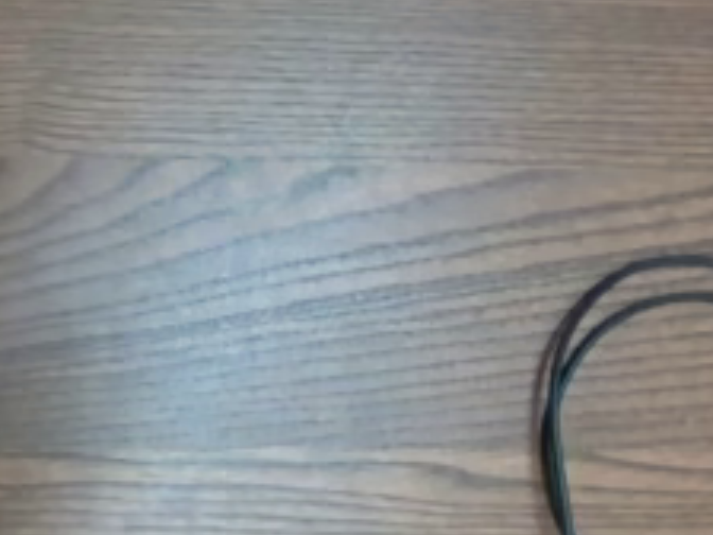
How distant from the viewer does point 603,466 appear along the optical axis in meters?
0.47

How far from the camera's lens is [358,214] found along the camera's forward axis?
448 mm

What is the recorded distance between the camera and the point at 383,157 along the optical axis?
0.45m

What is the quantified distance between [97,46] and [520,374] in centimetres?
22.6

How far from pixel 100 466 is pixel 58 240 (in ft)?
0.31

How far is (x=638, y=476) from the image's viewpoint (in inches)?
18.63

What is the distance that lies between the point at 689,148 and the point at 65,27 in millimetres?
275

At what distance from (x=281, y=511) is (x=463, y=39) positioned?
0.21m

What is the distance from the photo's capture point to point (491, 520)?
453 millimetres

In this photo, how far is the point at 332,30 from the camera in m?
0.45

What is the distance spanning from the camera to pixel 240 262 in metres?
0.43

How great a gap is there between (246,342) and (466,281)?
0.10 m

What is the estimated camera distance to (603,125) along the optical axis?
0.48 m

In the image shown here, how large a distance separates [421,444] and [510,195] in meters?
0.11

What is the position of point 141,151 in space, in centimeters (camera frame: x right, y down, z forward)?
(-8.9, -4.8, 42.4)

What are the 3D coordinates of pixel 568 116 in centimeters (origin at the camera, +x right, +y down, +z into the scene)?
(8.7, -6.4, 47.9)

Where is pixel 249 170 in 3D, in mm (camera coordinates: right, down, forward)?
(-46, -40, 436)

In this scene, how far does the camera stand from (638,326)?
479mm
